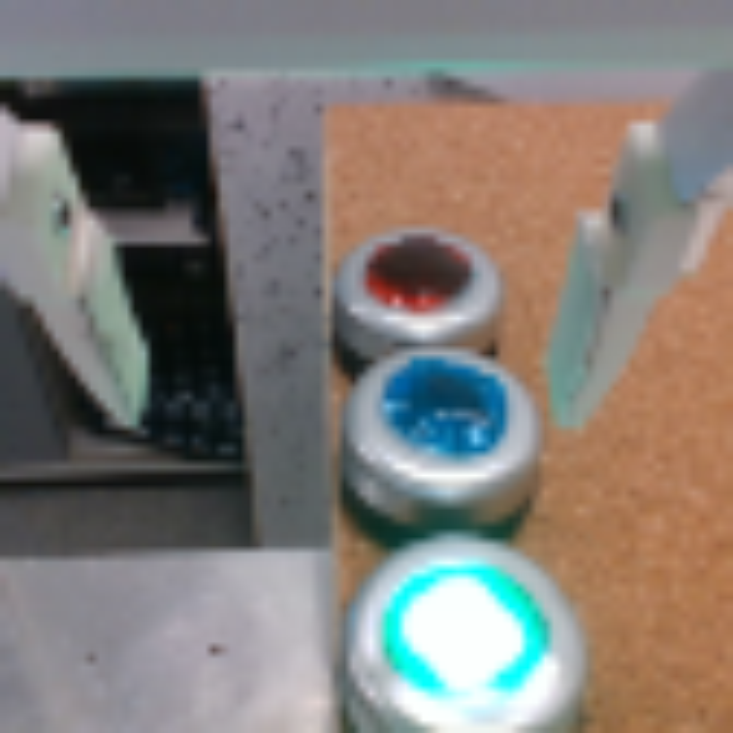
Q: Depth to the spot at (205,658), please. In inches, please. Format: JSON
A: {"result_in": 29.5}
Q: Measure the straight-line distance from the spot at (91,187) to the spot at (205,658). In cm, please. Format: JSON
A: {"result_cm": 123.7}
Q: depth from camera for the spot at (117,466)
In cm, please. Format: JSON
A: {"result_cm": 189.8}
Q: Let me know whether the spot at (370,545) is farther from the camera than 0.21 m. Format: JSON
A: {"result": true}
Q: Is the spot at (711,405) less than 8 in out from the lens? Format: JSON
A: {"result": false}
